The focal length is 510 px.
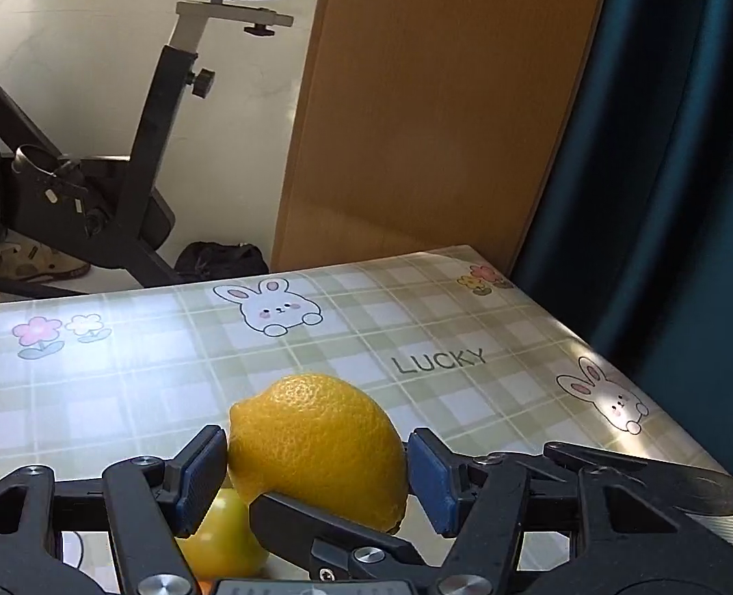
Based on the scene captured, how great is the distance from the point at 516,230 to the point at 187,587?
62.9cm

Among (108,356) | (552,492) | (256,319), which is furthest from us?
(256,319)

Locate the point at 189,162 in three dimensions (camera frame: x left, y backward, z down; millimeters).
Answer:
(434, -1193, -340)

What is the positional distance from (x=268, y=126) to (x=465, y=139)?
0.813 m

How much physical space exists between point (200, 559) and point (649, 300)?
528mm

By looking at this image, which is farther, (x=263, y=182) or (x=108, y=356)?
(x=263, y=182)

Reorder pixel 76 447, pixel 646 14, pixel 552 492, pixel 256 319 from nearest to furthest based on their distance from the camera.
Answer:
1. pixel 552 492
2. pixel 76 447
3. pixel 256 319
4. pixel 646 14

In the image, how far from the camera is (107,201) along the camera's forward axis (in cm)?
91.7

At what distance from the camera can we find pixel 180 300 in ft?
1.348

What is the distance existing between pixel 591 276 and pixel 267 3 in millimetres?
708

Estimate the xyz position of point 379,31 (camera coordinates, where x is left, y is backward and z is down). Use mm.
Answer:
(-19, -494, -283)

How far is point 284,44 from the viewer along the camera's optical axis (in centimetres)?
115.0

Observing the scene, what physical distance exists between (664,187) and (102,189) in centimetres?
95.3

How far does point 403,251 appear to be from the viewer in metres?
0.652

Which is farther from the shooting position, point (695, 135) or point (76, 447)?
point (695, 135)

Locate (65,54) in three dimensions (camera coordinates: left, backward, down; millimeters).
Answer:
(711, -986, -606)

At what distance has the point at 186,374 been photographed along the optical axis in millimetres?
340

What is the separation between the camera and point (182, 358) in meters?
0.353

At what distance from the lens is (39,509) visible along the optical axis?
0.068m

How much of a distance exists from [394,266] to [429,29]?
0.263 m

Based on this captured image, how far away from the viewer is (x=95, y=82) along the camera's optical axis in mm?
1045

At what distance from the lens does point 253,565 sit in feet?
0.680
